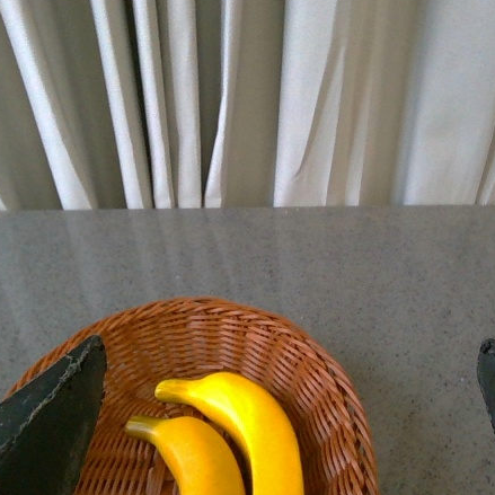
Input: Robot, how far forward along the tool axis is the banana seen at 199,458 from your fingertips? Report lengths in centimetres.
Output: In the pointing direction, the distance still to close between the jaws and the banana seen at 199,458 is 9.8cm.
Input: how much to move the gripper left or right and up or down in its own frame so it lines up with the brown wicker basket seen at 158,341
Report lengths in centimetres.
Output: The in-plane displacement from the gripper axis to the brown wicker basket seen at 158,341 amounts to 8.8cm left and 18.0cm down.
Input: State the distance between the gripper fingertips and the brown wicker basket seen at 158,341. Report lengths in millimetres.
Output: Straight-line range from the fingertips to the brown wicker basket seen at 158,341: 287mm.
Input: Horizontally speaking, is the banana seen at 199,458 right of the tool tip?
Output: No.
